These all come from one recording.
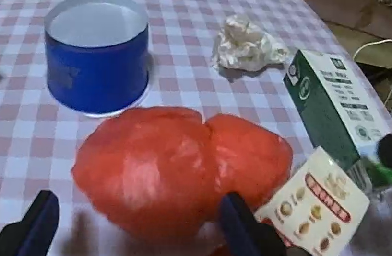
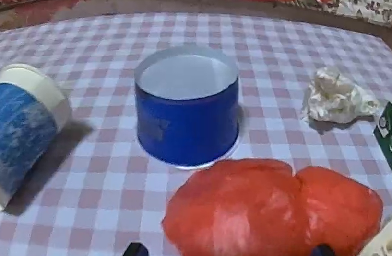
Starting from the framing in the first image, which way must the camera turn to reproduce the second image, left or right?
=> left
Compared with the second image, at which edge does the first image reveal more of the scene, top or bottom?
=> bottom
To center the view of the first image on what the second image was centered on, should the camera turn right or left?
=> left
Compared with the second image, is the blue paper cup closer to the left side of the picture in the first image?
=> yes
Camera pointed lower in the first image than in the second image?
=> yes
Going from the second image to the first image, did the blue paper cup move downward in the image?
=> no
